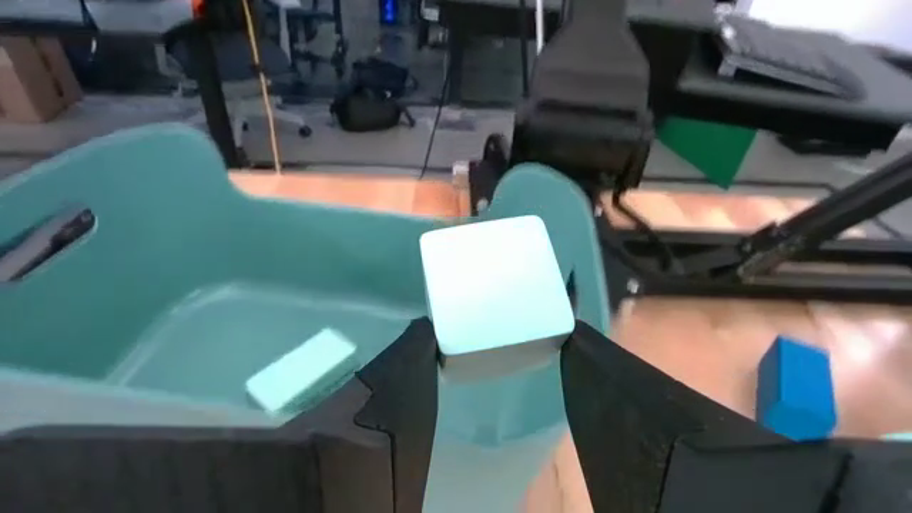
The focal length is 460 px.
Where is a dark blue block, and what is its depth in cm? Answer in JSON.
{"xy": [795, 401], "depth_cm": 25.8}
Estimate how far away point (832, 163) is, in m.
2.707
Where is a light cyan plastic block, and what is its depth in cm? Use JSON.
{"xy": [499, 301], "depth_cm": 10.1}
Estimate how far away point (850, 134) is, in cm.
60.8
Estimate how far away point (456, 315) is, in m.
0.099
